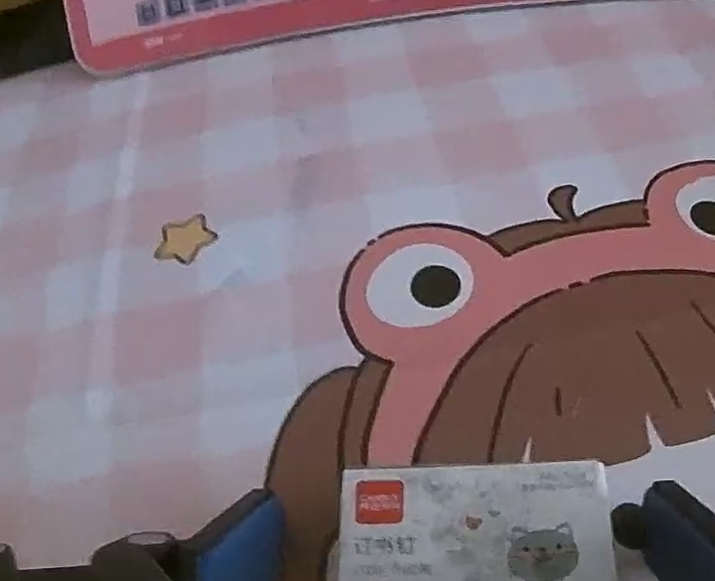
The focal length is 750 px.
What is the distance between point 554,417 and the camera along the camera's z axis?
0.173 metres

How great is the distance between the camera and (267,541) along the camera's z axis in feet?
0.458

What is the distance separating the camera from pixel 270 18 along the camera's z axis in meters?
0.293

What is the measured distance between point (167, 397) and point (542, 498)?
0.101 metres

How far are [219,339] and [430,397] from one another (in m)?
0.061

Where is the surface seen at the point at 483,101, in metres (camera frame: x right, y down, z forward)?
(0.043, -0.067, 0.256)

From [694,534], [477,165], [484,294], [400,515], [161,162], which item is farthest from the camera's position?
[161,162]

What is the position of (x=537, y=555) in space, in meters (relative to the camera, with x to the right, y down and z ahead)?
(0.034, 0.052, 0.137)

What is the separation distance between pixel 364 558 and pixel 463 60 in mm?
196

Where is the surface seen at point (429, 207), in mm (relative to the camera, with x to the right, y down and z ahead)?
(21, -25, 225)

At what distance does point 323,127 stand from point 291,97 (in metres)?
0.025

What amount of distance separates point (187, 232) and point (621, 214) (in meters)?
0.133

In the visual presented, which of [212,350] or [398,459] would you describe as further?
[212,350]

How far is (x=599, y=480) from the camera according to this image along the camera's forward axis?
144mm

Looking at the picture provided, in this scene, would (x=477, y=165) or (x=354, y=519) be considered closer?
(x=354, y=519)

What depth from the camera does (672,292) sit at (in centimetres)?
19.1

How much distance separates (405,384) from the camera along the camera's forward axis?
186 mm

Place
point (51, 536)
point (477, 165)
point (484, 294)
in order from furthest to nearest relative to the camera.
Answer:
point (477, 165)
point (484, 294)
point (51, 536)

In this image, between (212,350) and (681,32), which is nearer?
(212,350)

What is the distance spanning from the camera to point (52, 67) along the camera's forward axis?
32.0 centimetres

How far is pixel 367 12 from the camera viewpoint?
294 millimetres

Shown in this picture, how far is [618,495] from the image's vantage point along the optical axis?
157mm

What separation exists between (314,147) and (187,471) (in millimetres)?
120
